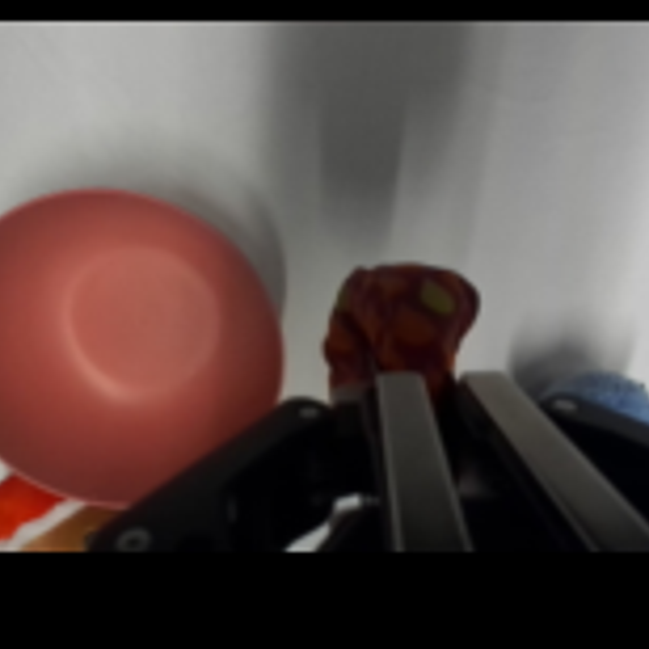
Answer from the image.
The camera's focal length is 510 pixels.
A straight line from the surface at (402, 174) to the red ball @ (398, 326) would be 0.18 metres long.
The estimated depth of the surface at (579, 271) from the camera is 0.31 metres.
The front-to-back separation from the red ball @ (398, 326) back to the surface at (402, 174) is 0.16 metres.
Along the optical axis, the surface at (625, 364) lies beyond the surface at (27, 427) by 0.06 metres.
